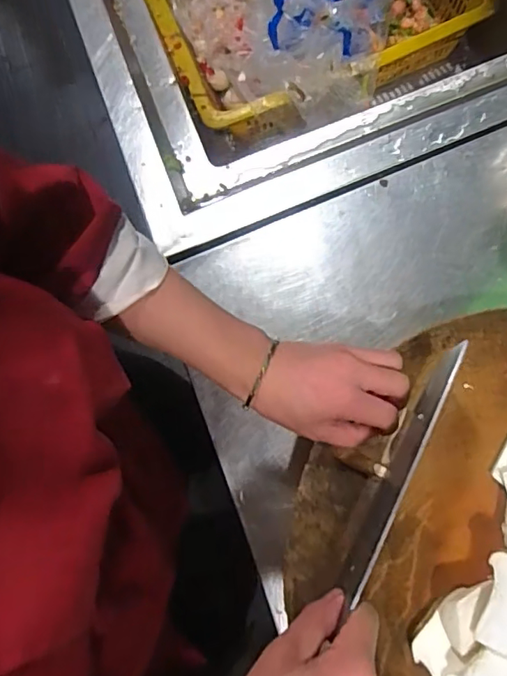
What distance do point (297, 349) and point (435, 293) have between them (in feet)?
0.637

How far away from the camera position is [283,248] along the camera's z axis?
1.835ft

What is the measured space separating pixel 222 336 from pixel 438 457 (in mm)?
215

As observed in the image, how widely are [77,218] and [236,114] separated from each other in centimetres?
45.3

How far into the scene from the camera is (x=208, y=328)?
0.405 m

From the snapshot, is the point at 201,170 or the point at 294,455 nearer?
the point at 294,455

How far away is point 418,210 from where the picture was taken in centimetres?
54.1

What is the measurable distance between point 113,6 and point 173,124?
0.744ft

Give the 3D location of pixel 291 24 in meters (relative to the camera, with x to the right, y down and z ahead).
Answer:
(0.061, -0.492, 0.740)

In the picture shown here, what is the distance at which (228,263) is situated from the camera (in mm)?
568

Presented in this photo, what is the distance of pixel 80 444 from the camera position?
322mm

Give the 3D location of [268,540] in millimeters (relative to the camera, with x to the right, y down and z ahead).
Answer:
(21, 181, 532)

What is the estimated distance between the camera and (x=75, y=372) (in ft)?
1.012

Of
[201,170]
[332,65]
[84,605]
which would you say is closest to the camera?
[84,605]

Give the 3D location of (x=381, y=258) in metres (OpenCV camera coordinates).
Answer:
(0.142, -0.090, 0.542)

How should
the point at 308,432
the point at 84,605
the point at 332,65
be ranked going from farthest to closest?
1. the point at 332,65
2. the point at 308,432
3. the point at 84,605

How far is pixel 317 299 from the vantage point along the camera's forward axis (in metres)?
0.544

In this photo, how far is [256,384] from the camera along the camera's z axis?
414mm

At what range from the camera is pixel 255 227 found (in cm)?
56.8

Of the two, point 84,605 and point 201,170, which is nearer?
point 84,605

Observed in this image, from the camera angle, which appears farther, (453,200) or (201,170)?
(201,170)

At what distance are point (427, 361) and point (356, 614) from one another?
21.1 cm

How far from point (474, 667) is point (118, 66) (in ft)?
2.376
